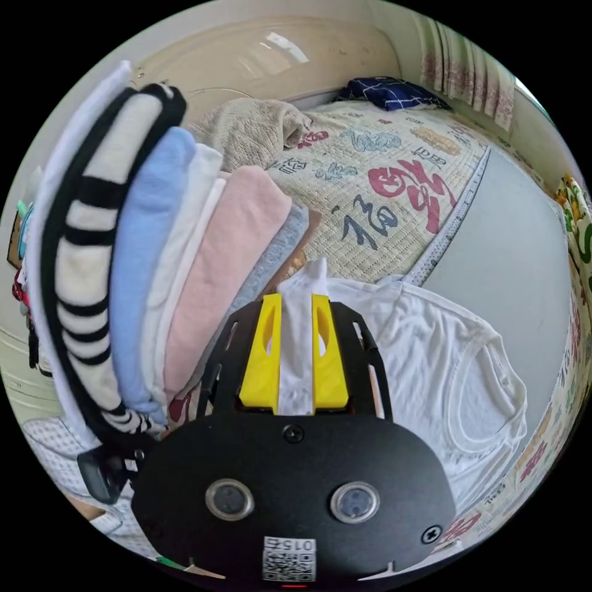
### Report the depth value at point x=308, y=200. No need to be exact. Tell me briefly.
Its depth is about 24 centimetres.

